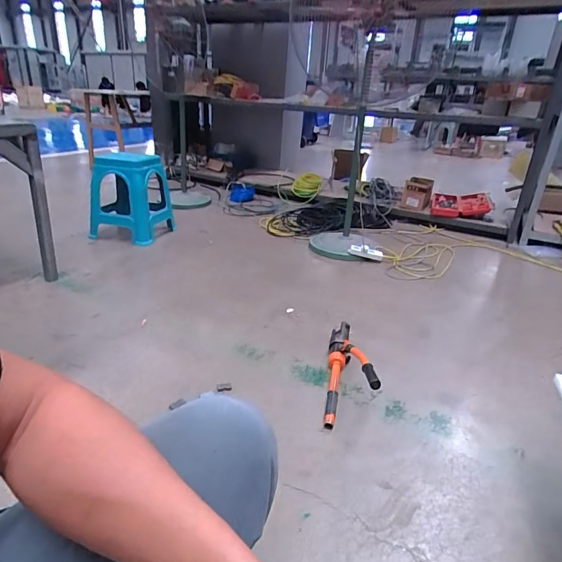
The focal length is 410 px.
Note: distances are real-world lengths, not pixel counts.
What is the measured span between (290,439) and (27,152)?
4.359 ft

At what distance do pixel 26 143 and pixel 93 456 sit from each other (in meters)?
1.52

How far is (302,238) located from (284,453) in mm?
1530

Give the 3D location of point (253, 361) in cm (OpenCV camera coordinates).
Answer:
(-8.7, 26.0, 131.3)

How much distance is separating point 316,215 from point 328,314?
1.16 meters

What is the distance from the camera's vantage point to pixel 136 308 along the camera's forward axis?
1.53 metres

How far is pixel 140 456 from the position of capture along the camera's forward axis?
317 mm

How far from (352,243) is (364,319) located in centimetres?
69.8

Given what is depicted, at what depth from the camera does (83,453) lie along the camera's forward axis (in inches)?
12.34

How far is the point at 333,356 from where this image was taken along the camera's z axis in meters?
1.28

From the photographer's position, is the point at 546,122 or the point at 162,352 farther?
the point at 546,122

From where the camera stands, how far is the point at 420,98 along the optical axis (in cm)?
255.1

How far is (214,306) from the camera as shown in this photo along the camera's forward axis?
165.6 centimetres

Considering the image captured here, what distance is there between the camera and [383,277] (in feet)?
6.34

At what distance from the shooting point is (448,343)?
4.785ft

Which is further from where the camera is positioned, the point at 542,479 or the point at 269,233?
the point at 269,233

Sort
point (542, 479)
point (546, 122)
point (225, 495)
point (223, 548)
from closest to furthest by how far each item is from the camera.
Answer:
point (223, 548)
point (225, 495)
point (542, 479)
point (546, 122)

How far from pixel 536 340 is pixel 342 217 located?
134.0 cm

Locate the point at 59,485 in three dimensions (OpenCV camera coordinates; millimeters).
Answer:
(-166, 153, 305)

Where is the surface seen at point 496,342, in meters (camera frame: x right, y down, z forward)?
(0.781, 0.222, 1.476)

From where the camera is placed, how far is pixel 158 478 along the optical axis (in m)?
0.31

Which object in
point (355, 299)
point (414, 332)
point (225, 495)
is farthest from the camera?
point (355, 299)
